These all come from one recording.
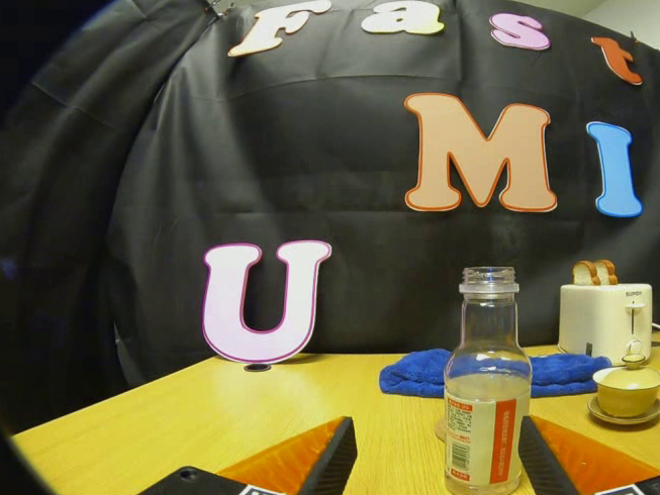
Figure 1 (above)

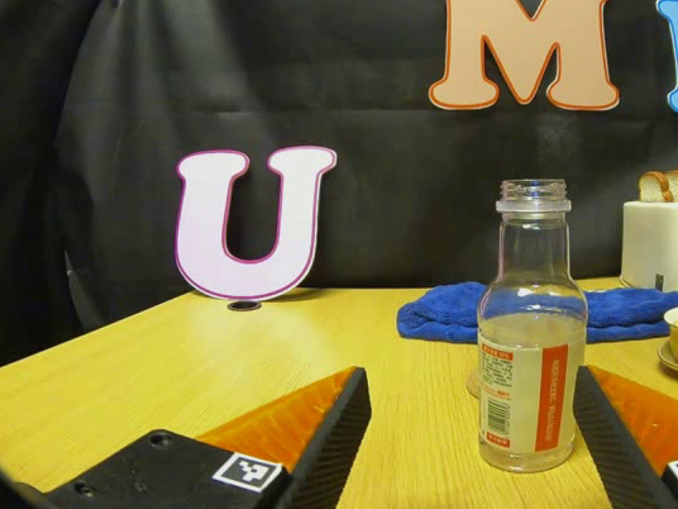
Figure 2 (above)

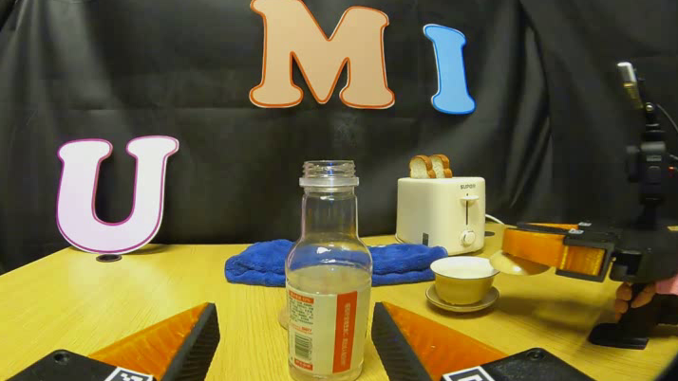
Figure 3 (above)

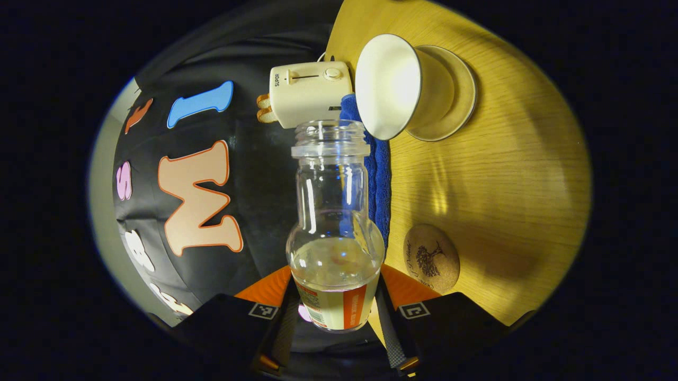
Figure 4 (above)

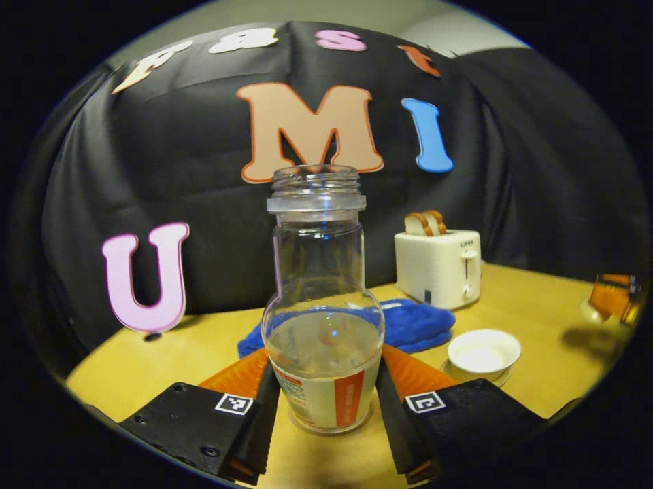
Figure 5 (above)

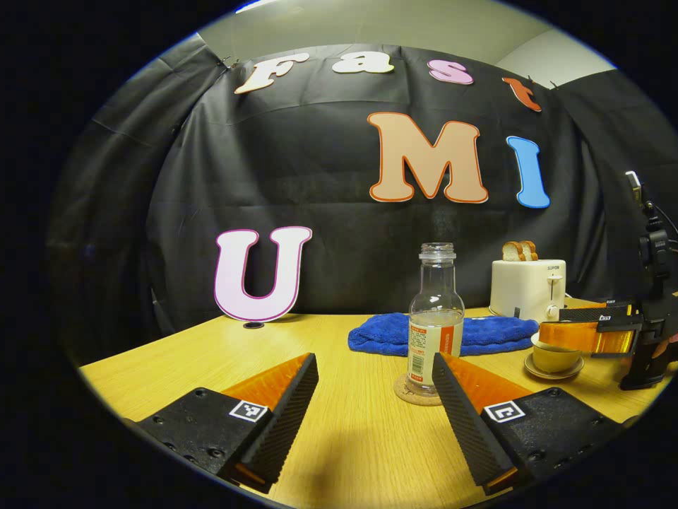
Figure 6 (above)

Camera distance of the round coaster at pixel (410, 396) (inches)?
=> approx. 7.6 in
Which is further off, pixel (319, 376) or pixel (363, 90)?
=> pixel (363, 90)
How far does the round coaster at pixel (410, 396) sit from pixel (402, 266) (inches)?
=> approx. 16.2 in
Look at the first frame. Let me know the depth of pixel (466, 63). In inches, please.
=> approx. 25.0 in
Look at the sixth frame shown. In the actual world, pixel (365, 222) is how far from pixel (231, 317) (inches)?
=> approx. 17.8 in
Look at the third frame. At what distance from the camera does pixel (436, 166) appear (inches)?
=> approx. 23.3 in
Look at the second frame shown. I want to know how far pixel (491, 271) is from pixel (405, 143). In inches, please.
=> approx. 11.2 in
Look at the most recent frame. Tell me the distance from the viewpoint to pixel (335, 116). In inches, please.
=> approx. 22.1 in
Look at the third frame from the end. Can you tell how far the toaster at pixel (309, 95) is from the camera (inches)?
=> approx. 9.1 in
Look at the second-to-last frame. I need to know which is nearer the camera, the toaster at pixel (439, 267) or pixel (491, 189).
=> the toaster at pixel (439, 267)
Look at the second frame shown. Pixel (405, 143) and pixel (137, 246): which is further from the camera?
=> pixel (137, 246)
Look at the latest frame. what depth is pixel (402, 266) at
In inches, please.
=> approx. 22.3 in
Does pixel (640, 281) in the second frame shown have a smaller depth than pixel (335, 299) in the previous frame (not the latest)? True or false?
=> false
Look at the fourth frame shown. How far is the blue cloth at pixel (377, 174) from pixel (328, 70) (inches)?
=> approx. 8.7 in
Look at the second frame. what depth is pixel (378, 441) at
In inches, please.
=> approx. 9.9 in
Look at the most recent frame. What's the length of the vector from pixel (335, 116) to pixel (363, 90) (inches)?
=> approx. 6.0 in
